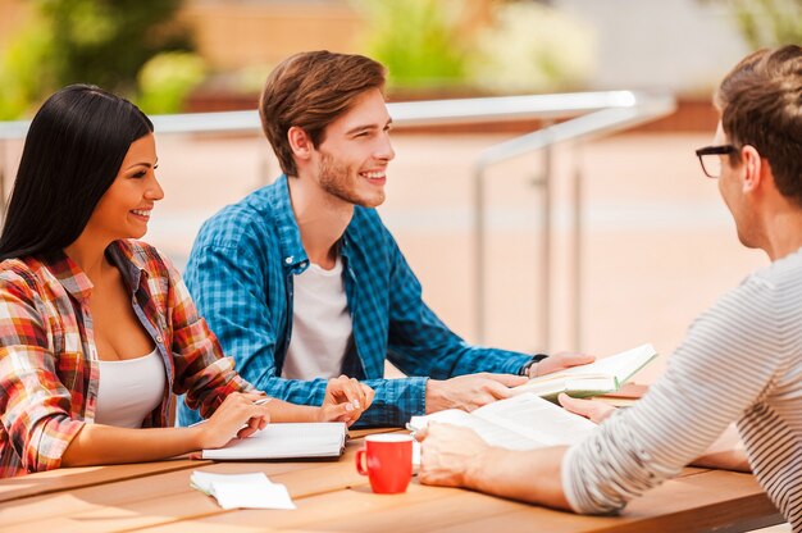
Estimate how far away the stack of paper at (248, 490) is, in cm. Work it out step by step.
Endpoints: (192, 486), (287, 488)
Actual span ≈ 15.2 cm
Span in pixels = √((287 - 192)² + (488 - 486)²) = 95 px
Focal length ≈ 2310 px
Depth = focal length × actual span / span in pixels = 2310 × 15.2 / 95 = 369.6 cm
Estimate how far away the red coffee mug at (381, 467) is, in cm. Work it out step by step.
Endpoints: (384, 433), (384, 494)
Actual span ≈ 9.8 cm
Span in pixels = 494 - 433 = 61 px
Depth = focal length × actual span / span in pixels = 2310 × 9.8 / 61 = 371.1 cm
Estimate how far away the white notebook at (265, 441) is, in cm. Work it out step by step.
Endpoints: (202, 450), (345, 447)
Actual span ≈ 25.9 cm
Span in pixels = √((345 - 202)² + (450 - 447)²) = 143 px
Depth = focal length × actual span / span in pixels = 2310 × 25.9 / 143 = 418.4 cm
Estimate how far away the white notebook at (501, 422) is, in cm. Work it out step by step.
Endpoints: (408, 424), (595, 424)
Actual span ≈ 34.2 cm
Span in pixels = 595 - 408 = 187 px
Depth = focal length × actual span / span in pixels = 2310 × 34.2 / 187 = 422.5 cm
